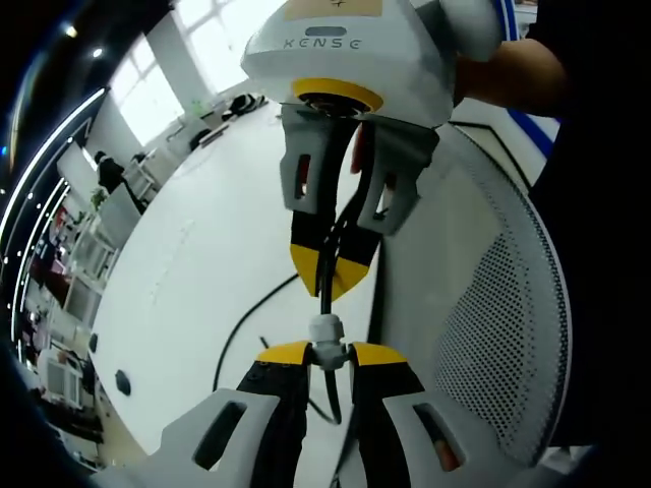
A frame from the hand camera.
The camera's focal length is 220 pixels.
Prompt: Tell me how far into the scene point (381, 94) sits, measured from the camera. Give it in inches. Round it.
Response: 2 in

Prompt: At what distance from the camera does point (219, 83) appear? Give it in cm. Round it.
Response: 175 cm

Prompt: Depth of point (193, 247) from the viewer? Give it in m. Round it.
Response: 0.52 m

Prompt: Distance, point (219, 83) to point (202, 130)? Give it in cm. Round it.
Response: 123 cm

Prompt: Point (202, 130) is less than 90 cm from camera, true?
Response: no

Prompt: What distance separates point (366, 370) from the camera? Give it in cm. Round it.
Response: 8 cm

